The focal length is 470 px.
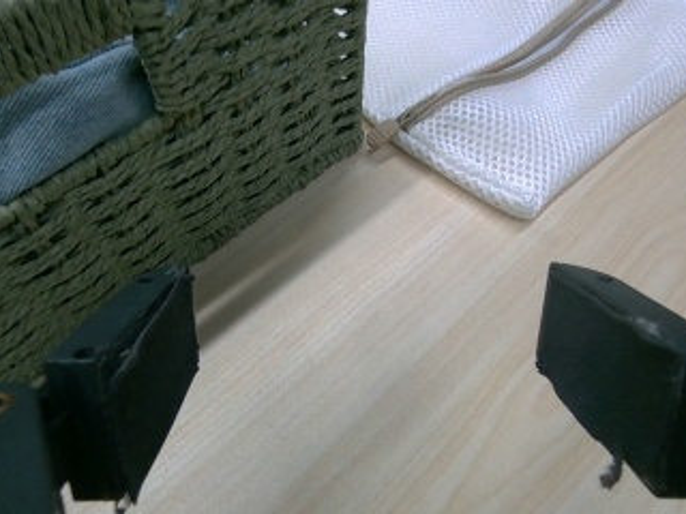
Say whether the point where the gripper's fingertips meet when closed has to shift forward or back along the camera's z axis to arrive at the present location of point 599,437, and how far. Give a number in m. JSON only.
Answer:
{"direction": "back", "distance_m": 0.031}

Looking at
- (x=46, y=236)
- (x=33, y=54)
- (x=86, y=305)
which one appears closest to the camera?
(x=33, y=54)

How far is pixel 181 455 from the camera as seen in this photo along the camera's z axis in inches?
6.33

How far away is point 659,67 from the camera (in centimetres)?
27.1

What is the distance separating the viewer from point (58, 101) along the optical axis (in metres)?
0.120

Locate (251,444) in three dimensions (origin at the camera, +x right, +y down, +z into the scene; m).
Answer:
(-0.032, 0.066, 0.163)

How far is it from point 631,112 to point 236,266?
0.733 ft

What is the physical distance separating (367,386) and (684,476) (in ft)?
0.374

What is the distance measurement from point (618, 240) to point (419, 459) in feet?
0.438

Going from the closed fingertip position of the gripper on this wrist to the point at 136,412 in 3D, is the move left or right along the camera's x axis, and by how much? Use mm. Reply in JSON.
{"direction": "left", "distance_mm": 39}

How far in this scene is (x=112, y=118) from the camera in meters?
0.130

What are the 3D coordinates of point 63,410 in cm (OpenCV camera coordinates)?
(-3.9, 2.1, 6.4)

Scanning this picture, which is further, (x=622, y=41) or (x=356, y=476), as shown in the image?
(x=622, y=41)

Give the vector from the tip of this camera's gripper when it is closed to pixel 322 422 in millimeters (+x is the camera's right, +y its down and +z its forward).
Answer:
(-14, 52, 53)

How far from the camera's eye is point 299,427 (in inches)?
6.54

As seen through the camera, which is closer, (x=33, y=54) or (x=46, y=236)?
(x=33, y=54)

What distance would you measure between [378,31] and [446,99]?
0.250 ft

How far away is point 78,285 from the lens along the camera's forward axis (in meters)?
0.153

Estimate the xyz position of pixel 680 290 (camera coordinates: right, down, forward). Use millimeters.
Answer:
(142, 14, 198)

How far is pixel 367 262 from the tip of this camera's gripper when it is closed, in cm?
8.9

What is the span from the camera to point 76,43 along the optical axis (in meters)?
0.107

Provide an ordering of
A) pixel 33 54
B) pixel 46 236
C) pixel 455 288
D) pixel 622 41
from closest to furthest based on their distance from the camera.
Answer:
1. pixel 33 54
2. pixel 46 236
3. pixel 455 288
4. pixel 622 41

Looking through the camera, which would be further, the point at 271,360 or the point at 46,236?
the point at 271,360

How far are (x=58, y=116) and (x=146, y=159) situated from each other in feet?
0.092

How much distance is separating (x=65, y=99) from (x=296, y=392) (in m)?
0.120

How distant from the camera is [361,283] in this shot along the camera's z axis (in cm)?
19.6

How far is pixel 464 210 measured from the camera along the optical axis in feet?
0.713
